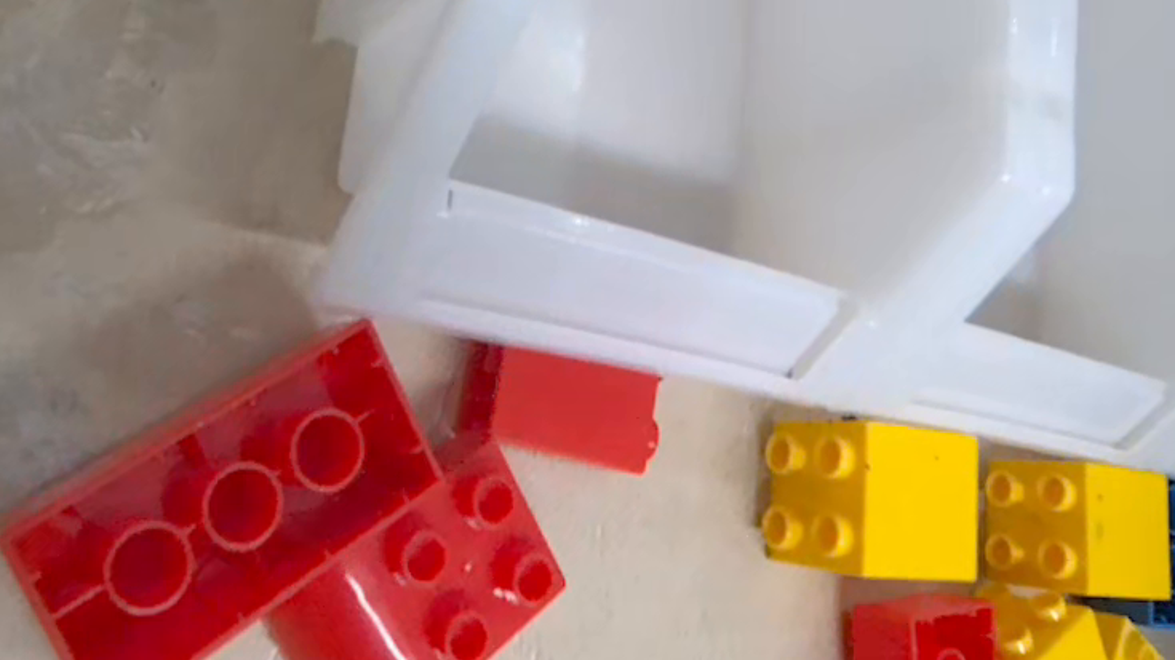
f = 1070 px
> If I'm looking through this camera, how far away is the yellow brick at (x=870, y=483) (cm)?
Roughly 23.5 centimetres.
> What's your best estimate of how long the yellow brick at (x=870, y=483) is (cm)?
Roughly 4.7 centimetres.
